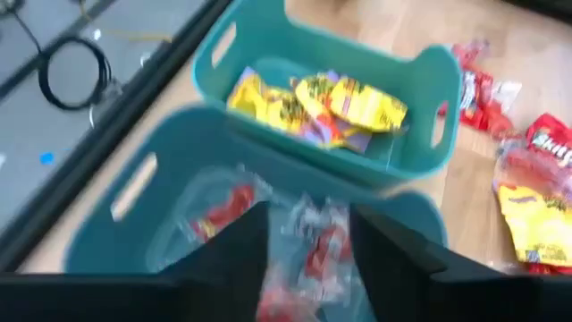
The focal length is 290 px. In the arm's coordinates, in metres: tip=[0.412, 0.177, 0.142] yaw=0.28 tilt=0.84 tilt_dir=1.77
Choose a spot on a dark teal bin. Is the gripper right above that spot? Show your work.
Dark teal bin: at (289, 50)
Going straight down, the gripper lands at: (286, 267)
Error right in the picture ≈ 0.001 m
Error up in the picture ≈ 0.219 m
Picture right, in the arm's axes = (cos(yaw), sin(yaw)) = (cos(0.28), sin(0.28)) = (0.961, 0.276)
Picture up, in the arm's axes = (-sin(yaw), cos(yaw)) = (-0.276, 0.961)
Move = error right × picture right + error up × picture up = 0.001 × (0.961, 0.276) + 0.219 × (-0.276, 0.961) = (-0.059, 0.211) m
Goal = tip + move = (0.412, 0.177) + (-0.059, 0.211) = (0.353, 0.388) m
Length of the move = √((-0.059)² + 0.211²) = 0.219 m
Lined up (within 0.02 m)? 0.219 ≥ 0.02, so no
